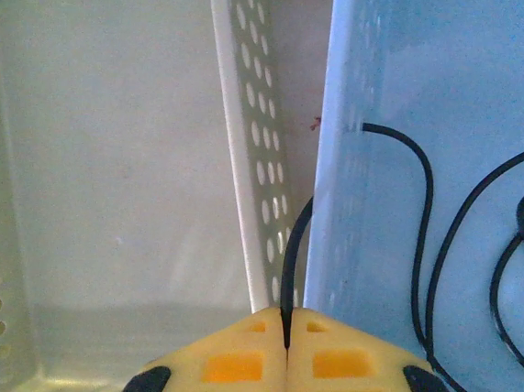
Before grasping the blue basket located at <456, 58>, what lateral and vertical alignment move is needed? (Unit: centimetres)

7.7 centimeters to the right and 5.7 centimeters up, then it's aligned.

Would you say the perforated cream plastic basket located at <126, 221> is left or right of the gripper?

I'd say left.

How far is the perforated cream plastic basket located at <126, 221> from where the picture was taken? (Unit: centimetres)

I'd say 21.5 centimeters.

How far should I advance the hand so its fingertips are level with the blue basket located at <456, 58>? (Unit: centimetres)

Around 10.0 centimeters forward.

